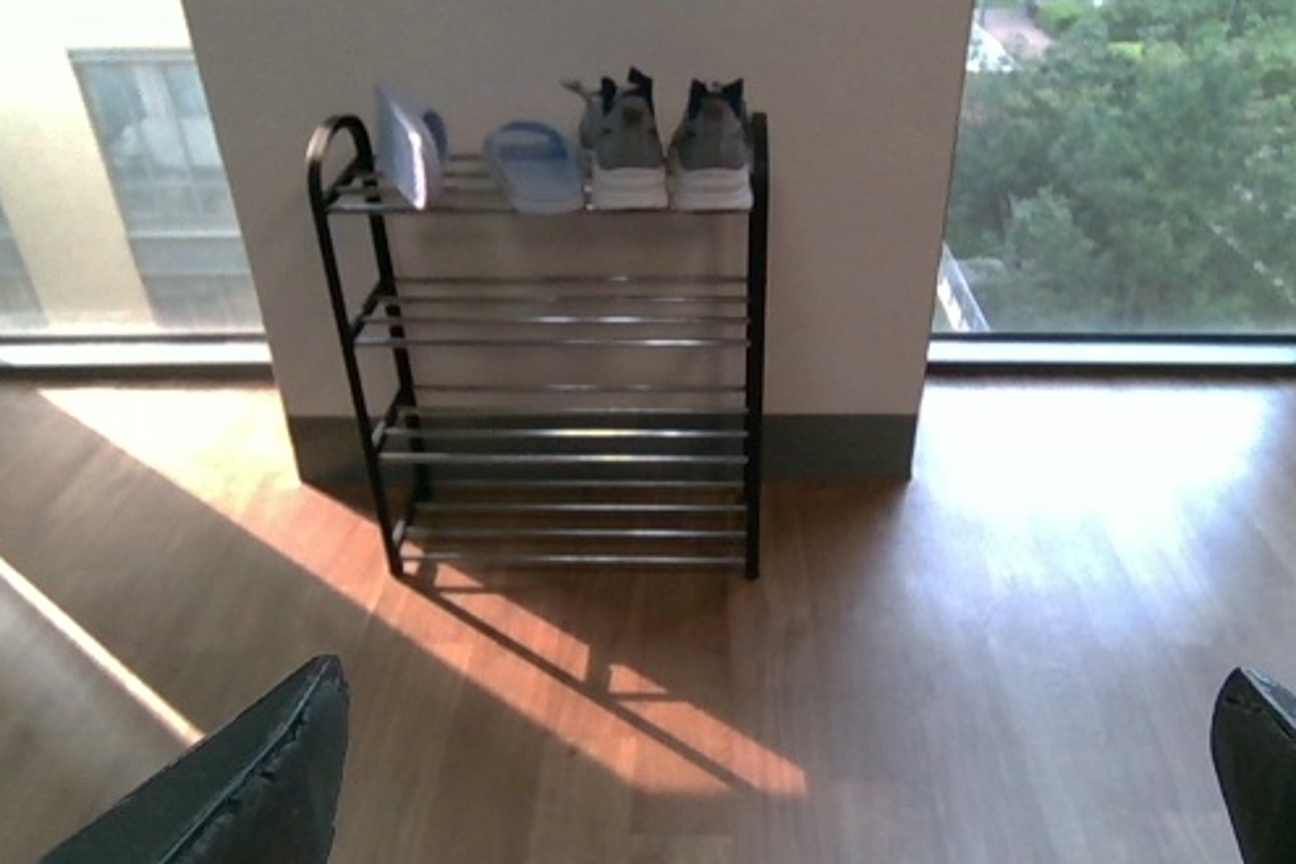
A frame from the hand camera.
gripper aperture needed for the grey knit sneaker at pixel (710, 158)? Report lengths in centimetres.
Answer: 8.5cm.
What is the maximum extent of the grey knit sneaker at pixel (710, 158)? Report lengths in centimetres.
Answer: 13.4cm.
